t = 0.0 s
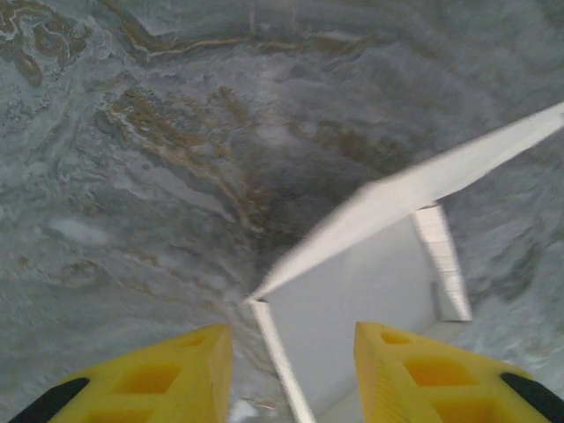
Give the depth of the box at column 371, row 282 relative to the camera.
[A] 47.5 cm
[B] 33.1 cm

B

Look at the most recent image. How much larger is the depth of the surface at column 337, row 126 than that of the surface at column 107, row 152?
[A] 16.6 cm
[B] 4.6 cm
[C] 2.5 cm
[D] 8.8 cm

D

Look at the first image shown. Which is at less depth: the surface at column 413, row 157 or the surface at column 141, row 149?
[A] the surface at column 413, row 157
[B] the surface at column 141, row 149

B

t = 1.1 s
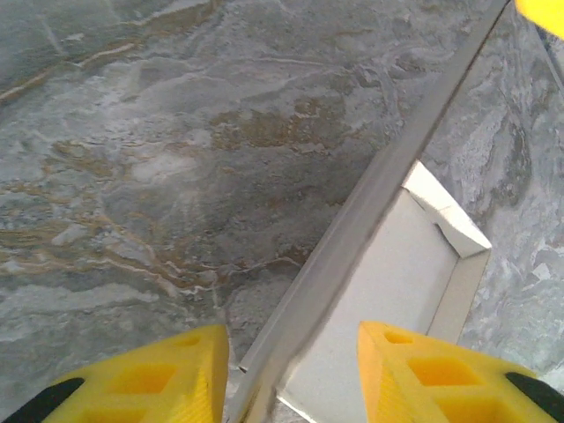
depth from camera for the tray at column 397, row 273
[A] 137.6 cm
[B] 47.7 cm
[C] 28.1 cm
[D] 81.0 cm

C

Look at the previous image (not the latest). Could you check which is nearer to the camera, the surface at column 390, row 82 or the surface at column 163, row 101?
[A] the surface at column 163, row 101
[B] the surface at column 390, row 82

A

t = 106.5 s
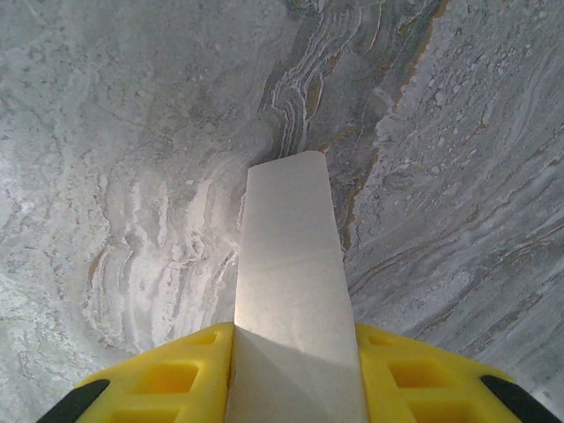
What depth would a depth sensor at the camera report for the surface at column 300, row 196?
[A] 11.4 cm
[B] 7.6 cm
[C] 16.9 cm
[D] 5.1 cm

A

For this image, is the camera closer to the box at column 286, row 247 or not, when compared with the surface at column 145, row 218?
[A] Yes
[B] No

A

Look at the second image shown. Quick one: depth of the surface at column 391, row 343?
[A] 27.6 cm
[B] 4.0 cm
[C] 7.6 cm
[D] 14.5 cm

C

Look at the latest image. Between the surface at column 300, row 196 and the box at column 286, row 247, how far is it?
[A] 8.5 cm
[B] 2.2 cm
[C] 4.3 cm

B

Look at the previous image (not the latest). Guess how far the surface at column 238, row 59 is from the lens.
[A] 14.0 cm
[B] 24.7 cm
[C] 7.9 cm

B

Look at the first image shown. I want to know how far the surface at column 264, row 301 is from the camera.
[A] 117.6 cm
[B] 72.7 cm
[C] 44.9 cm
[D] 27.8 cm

D

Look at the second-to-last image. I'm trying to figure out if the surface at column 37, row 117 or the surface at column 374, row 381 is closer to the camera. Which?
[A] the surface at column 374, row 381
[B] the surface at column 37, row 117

A

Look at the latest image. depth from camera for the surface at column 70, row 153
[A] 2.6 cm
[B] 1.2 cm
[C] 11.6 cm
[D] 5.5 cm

C

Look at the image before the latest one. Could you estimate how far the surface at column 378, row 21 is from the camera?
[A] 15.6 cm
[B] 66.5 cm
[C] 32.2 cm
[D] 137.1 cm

C

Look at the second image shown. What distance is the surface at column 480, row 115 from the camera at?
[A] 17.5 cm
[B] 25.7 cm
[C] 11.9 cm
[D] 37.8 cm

D

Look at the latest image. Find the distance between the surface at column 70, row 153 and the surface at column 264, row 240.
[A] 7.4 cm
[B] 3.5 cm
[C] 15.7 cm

A

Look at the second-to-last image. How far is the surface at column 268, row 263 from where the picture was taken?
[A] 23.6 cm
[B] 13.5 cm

A

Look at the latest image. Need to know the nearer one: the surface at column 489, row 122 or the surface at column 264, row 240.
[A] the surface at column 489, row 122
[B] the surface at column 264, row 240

B

